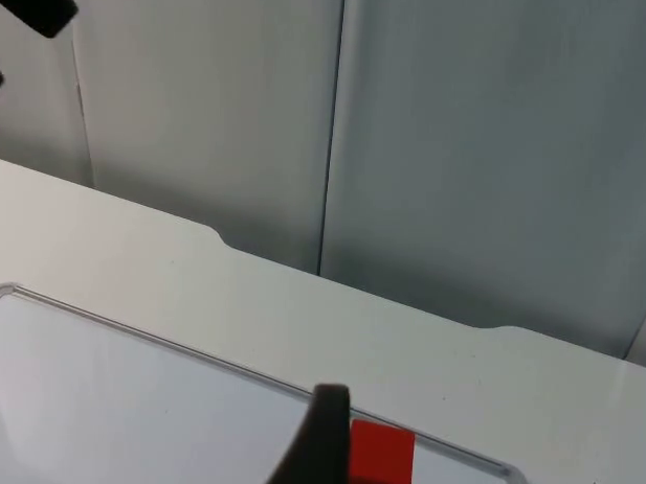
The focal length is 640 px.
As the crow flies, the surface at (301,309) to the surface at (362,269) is 13.9 centimeters.
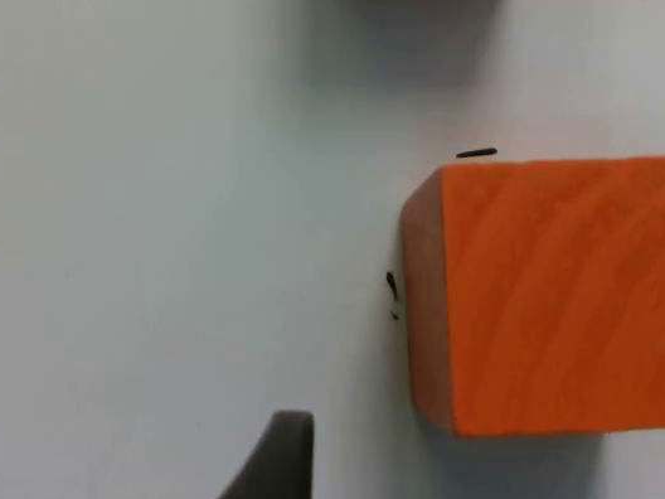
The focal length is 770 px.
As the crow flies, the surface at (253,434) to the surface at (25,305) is 6.1 centimeters.
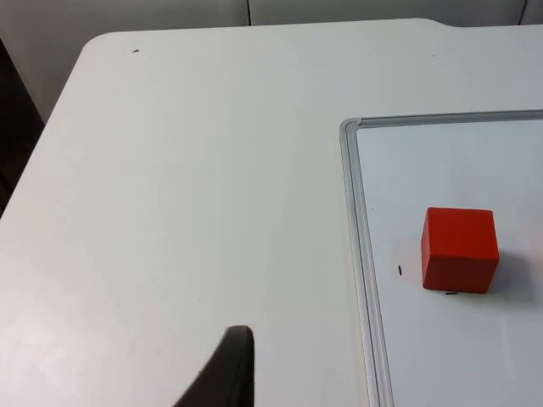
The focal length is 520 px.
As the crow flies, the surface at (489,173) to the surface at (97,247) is 38.6 centimeters.
